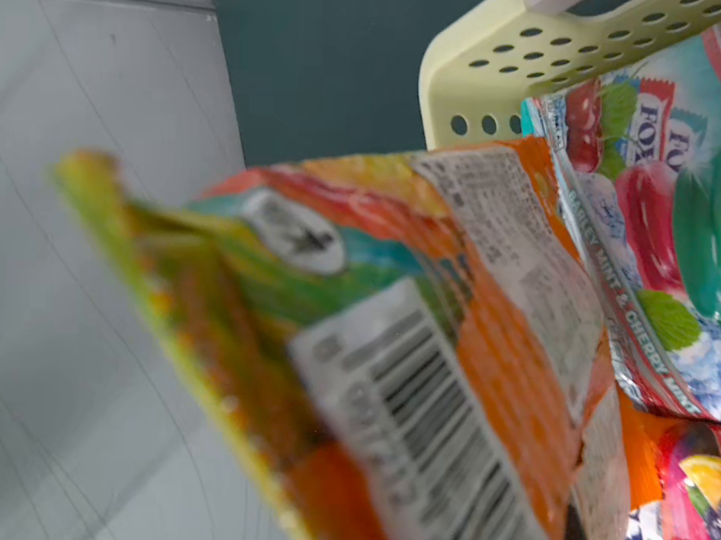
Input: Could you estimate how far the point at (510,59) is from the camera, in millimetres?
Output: about 183 millimetres
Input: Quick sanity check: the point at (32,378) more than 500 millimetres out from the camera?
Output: yes
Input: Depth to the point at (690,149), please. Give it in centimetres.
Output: about 14.3 centimetres
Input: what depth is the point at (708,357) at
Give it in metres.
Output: about 0.148 metres
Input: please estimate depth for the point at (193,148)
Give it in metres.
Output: about 0.682 metres
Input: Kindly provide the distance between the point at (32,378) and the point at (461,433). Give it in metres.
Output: about 0.650 metres
